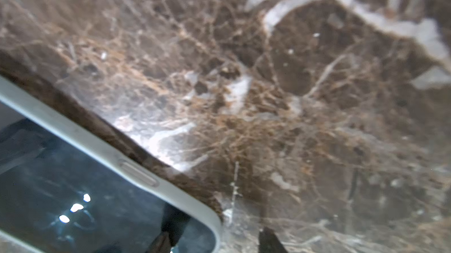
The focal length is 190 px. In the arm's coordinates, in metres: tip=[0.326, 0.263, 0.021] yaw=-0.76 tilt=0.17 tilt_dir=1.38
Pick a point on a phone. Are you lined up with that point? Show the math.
Phone: pixel (36, 178)
Going straight down, the gripper lands at: (213, 239)
Offset right in the image ~ -0.083 m
Offset up in the image ~ 0.030 m
Image right, in the arm's axes = (cos(yaw), sin(yaw)) = (cos(-0.76), sin(-0.76)) = (0.725, -0.689)
Image up, in the arm's axes = (-sin(yaw), cos(yaw)) = (0.689, 0.725)
Move = offset right * image right + offset up * image up = -0.083 * (0.725, -0.689) + 0.030 * (0.689, 0.725) = (-0.040, 0.079) m
Target = tip + move = (0.326, 0.263) + (-0.040, 0.079) = (0.286, 0.342) m
Length of the move = sqrt((-0.040)**2 + 0.079**2) = 0.089 m
Lined up (within 0.02 m)? 0.089 >= 0.02, so no
